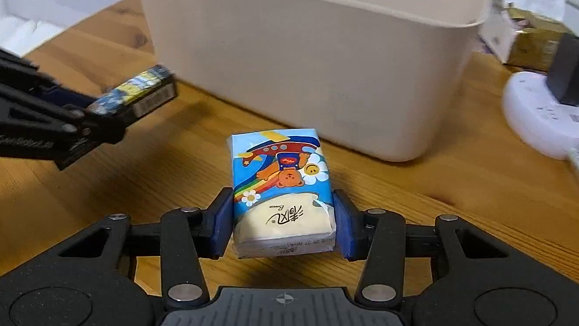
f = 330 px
| camera depth of the box located at (522,38) | 32.6 centimetres |
| the tissue pack located at (283,203) width estimate | 3.9 centimetres |
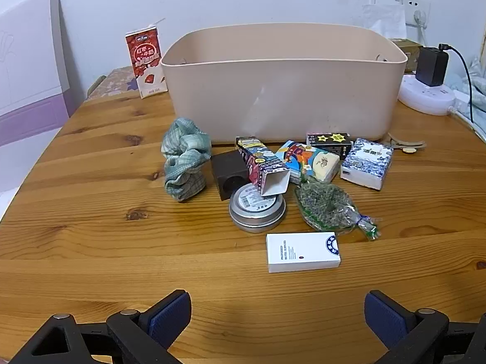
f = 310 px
| camera depth of the white box located at (310,250) | 25.0 centimetres |
| the white box located at (310,250) width estimate | 3.2 centimetres |
